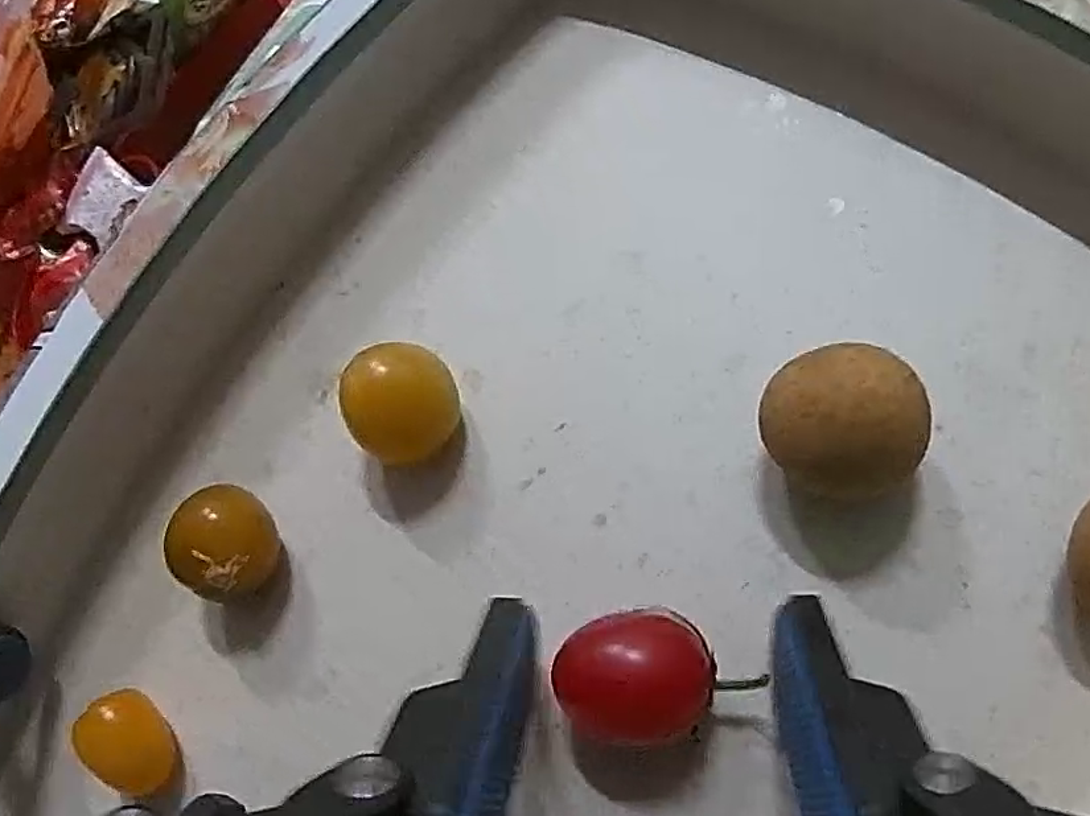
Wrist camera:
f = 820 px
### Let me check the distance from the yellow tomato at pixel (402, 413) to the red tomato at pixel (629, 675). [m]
0.059 meters

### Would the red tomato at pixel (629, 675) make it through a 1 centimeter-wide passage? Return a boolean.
false

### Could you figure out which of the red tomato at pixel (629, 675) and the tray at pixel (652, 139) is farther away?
the tray

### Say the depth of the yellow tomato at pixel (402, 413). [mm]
135 millimeters

